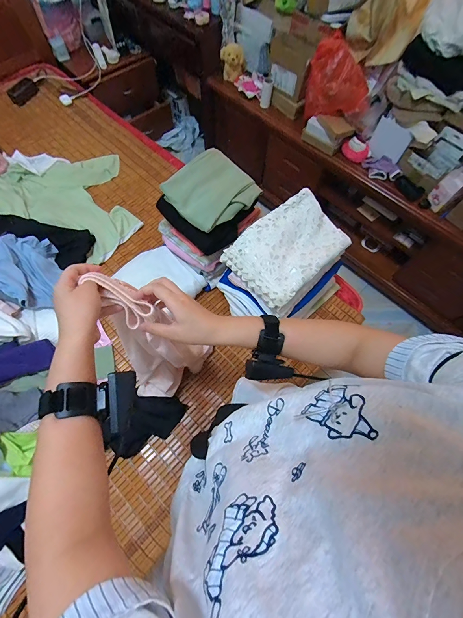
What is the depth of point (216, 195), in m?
0.743
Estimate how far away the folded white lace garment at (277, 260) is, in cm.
76.5
